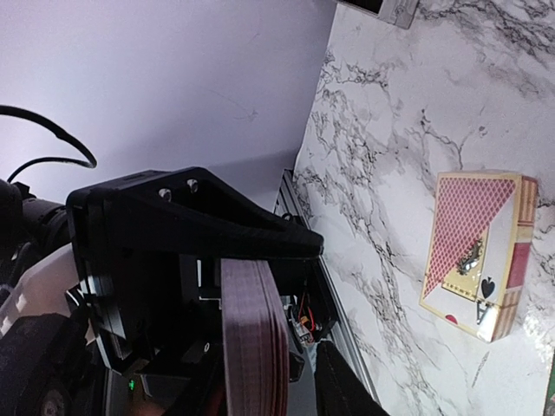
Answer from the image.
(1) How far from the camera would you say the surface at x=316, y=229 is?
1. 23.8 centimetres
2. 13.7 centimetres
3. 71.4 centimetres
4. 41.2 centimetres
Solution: 4. 41.2 centimetres
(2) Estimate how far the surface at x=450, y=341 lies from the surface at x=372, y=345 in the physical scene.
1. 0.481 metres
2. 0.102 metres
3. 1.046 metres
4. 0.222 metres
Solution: 2. 0.102 metres
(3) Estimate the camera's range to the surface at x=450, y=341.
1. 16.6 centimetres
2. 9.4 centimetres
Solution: 1. 16.6 centimetres
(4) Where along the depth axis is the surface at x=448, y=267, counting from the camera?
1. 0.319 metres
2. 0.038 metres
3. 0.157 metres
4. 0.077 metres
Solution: 3. 0.157 metres
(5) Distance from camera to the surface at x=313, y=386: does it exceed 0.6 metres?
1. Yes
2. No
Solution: 2. No
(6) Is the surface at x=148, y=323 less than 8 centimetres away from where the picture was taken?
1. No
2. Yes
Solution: 1. No
